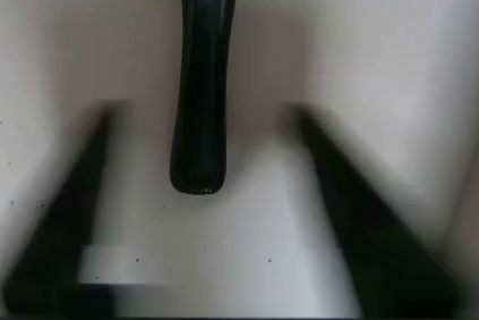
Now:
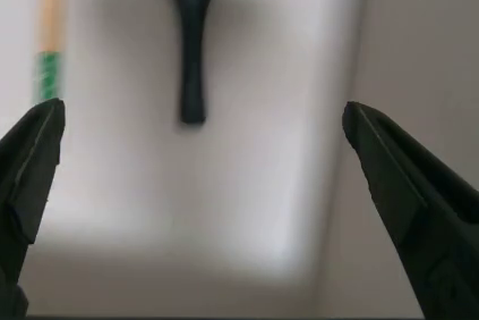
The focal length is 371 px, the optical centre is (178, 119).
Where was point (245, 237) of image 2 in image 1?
out of view
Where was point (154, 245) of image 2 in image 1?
out of view
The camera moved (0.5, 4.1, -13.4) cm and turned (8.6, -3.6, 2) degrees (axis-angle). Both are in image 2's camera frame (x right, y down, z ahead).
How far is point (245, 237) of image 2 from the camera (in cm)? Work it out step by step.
In image 1: out of view, so can't triangulate
Estimated depth ≈ 29.6 cm
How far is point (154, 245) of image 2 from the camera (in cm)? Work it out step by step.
In image 1: out of view, so can't triangulate
Estimated depth ≈ 30.1 cm
